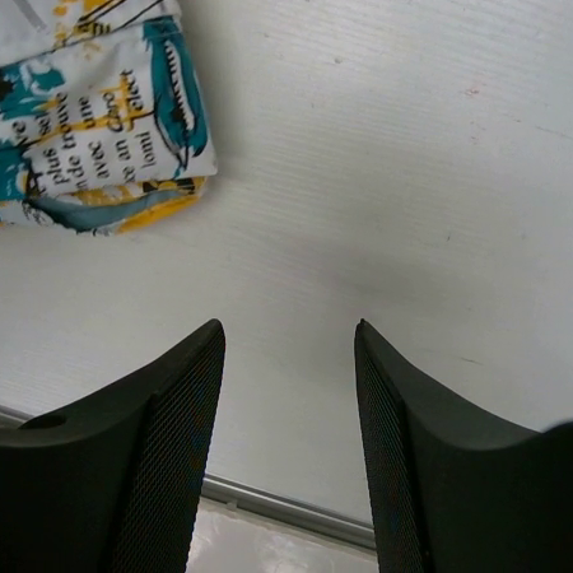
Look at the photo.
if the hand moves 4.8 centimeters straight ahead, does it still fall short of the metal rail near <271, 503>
no
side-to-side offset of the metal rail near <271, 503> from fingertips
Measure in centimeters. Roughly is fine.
left: 2 centimeters
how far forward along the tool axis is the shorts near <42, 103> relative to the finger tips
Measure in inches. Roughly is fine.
3 inches
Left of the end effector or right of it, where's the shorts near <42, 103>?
left
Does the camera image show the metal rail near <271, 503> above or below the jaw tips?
below
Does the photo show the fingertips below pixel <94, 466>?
no
